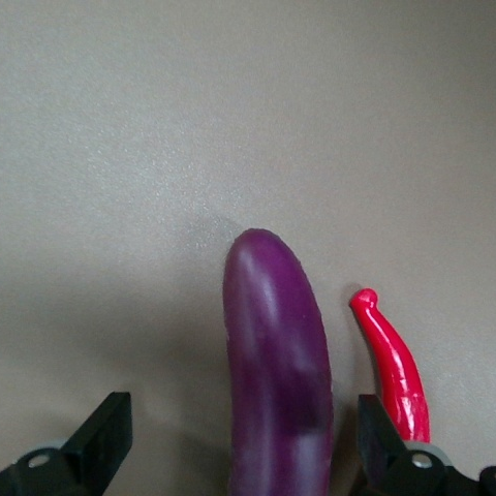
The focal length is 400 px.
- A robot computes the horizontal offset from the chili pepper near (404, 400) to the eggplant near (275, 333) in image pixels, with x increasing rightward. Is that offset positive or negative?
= negative
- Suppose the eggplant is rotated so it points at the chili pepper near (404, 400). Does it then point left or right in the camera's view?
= right
